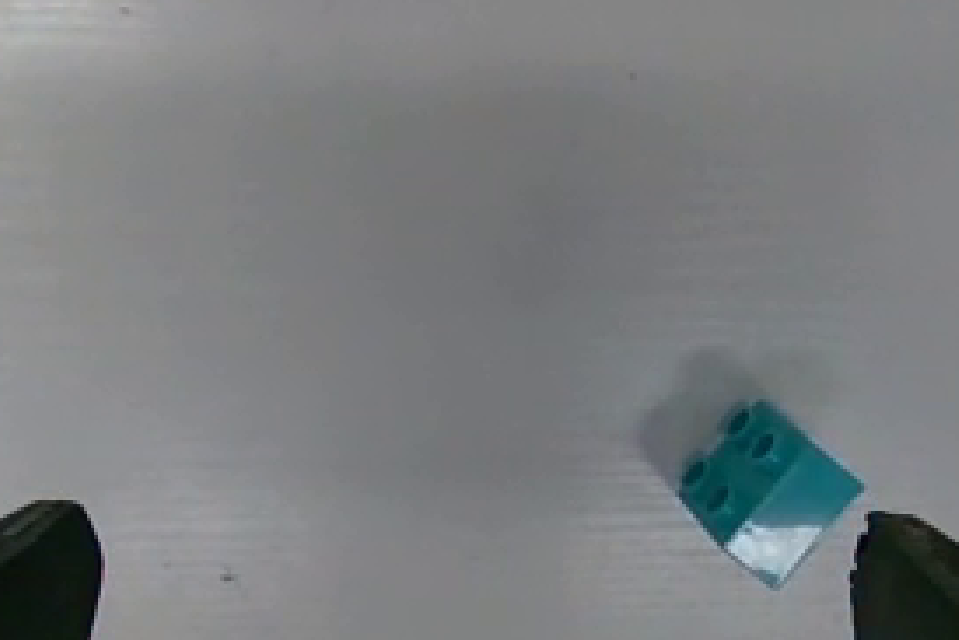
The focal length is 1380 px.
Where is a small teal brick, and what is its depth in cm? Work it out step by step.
Pixel: (768, 494)
Endpoints: (712, 445), (820, 540)
Span in the image = sqrt((820 - 712)**2 + (540 - 445)**2) = 144 px
True span ~ 3.5 cm
Depth = focal length * true span / span in the image = 1380 * 3.5 / 144 = 33.5 cm
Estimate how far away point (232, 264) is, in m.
0.30
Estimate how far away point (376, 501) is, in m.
0.32
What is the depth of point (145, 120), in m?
0.28
